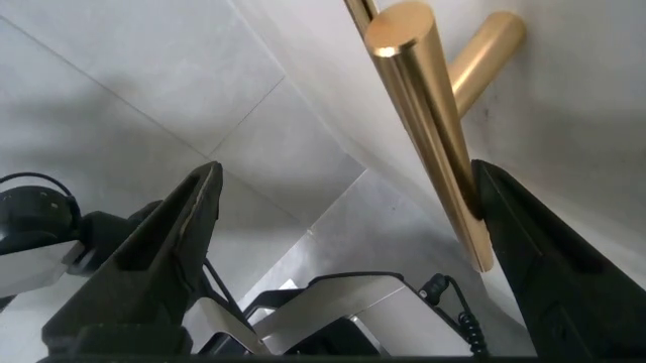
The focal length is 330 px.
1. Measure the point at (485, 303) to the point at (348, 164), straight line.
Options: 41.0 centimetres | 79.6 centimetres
41.0 centimetres
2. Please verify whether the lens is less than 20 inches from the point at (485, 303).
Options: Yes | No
No
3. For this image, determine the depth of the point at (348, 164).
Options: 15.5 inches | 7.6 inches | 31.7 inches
31.7 inches
